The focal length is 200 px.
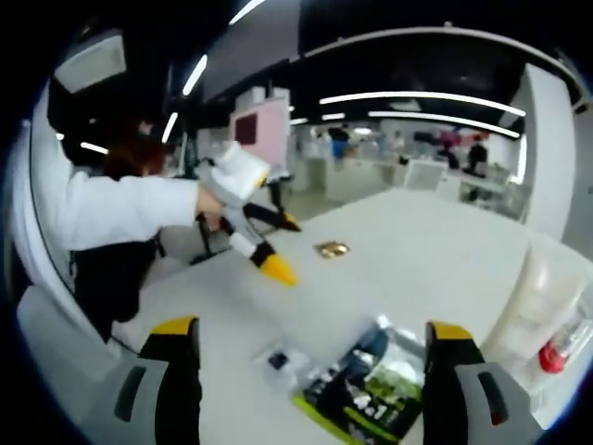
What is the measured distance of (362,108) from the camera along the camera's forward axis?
10.769 ft

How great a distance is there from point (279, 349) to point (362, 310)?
0.428 feet

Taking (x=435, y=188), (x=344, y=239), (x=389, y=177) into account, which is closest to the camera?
(x=344, y=239)

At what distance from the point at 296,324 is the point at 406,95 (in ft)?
13.454

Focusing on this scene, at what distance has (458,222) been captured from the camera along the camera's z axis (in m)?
0.541

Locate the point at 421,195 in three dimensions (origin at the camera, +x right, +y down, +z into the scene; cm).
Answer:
(56.9, -18.3, 86.9)

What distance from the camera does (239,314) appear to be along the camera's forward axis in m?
0.258

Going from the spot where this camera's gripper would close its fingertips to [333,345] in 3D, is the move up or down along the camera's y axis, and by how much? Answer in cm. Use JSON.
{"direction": "down", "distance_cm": 8.4}

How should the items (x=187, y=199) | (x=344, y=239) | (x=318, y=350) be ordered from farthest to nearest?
(x=344, y=239) → (x=187, y=199) → (x=318, y=350)

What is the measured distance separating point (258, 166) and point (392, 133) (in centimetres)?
391.0

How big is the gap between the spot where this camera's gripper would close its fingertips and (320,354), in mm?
115

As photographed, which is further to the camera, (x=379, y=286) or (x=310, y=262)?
(x=310, y=262)

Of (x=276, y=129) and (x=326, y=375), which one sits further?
(x=276, y=129)

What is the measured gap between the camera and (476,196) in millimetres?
1851

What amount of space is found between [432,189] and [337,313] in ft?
5.979

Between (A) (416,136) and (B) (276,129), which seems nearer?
(B) (276,129)

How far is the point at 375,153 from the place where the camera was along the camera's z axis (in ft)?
9.310

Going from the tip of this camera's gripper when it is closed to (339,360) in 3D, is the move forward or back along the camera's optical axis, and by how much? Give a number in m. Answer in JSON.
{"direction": "forward", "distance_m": 0.062}

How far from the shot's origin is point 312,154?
10.275 feet

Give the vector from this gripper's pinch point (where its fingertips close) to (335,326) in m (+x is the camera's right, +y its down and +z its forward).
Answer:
(0.025, 0.071, 0.110)

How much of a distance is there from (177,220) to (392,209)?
2.162ft

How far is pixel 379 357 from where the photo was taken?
0.184 meters

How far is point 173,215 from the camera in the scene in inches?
9.02

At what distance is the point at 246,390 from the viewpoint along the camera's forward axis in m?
0.151

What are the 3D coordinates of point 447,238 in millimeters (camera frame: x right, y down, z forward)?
(385, 21, 445)

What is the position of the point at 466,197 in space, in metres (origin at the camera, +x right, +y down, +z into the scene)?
(2.038, -0.442, 1.912)

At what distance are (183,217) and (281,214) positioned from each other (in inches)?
6.71
